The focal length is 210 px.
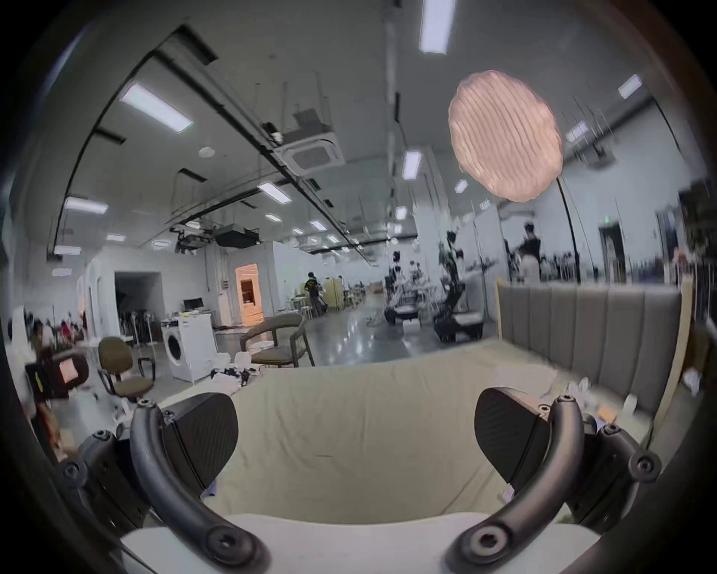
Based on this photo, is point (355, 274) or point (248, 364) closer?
point (248, 364)

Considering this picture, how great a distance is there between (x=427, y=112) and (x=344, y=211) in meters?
5.340

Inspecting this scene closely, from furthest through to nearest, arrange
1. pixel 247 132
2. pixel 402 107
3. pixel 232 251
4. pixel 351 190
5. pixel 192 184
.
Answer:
pixel 351 190 → pixel 232 251 → pixel 192 184 → pixel 402 107 → pixel 247 132

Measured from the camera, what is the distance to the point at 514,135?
82.0 centimetres

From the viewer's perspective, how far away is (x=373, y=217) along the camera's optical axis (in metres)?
8.591

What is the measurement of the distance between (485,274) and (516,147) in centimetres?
275.3

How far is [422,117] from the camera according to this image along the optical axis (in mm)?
4371

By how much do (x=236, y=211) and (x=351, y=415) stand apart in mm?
8703

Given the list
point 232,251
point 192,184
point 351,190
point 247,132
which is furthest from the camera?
point 351,190

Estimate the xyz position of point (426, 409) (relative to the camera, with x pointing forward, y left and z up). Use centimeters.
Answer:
(67.2, -24.9, -44.8)

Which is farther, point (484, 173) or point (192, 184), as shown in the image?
point (192, 184)

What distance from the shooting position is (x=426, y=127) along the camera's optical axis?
190.46 inches

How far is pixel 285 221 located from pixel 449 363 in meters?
8.314

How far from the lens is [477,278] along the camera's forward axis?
3624 millimetres

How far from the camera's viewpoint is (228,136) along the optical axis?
3.873 meters

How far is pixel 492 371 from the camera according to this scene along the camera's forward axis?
812 mm

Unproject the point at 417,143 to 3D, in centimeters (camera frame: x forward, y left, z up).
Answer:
(558.5, -186.8, 457.8)

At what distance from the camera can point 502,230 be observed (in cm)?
241.3

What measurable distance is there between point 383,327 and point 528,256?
10.426ft

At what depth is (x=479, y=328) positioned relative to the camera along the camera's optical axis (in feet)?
8.493

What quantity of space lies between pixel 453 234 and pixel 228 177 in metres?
7.024

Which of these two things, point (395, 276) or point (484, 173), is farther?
point (395, 276)

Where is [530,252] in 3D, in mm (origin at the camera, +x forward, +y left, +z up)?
(2809, -2901, 589)
